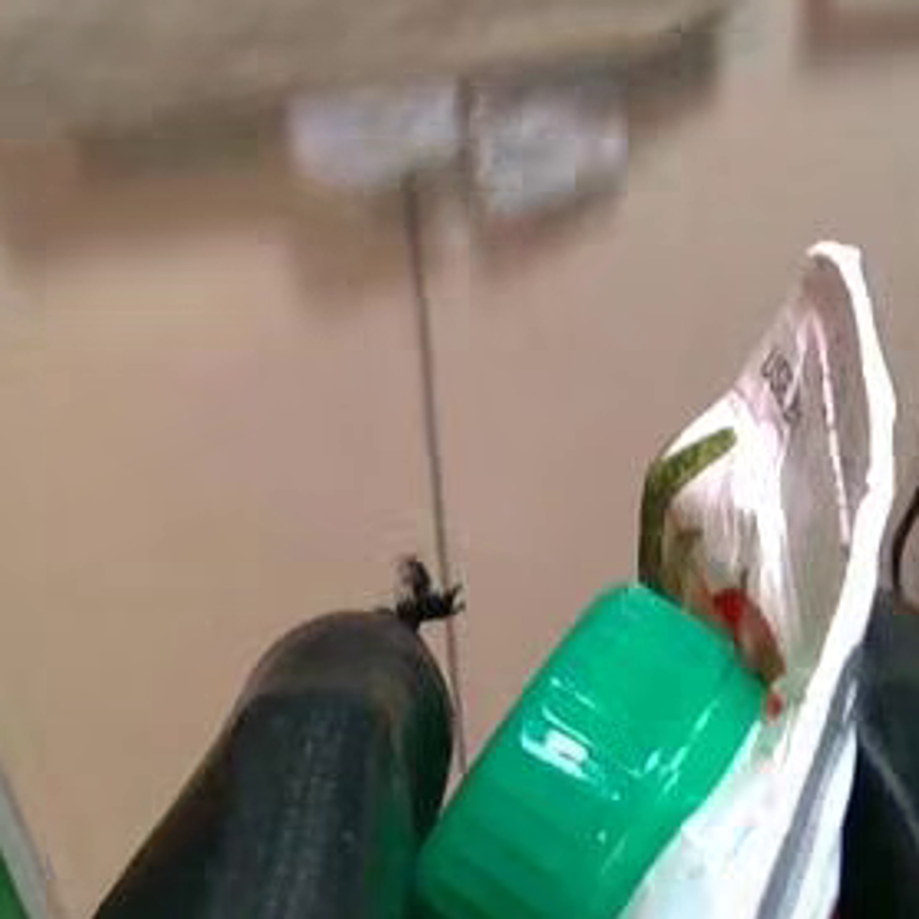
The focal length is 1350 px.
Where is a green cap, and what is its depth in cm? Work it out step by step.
Location: (636, 722)
Endpoints: (495, 732), (660, 848)
Size in the image = √((660 - 495)² + (848 - 732)²) = 202 px
Real size ≈ 1.2 cm
Depth = focal length · real size / size in the image = 1350 · 1.2 / 202 = 8.0 cm
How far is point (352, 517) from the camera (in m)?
0.74
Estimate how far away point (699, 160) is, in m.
0.64
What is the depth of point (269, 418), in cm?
69.1
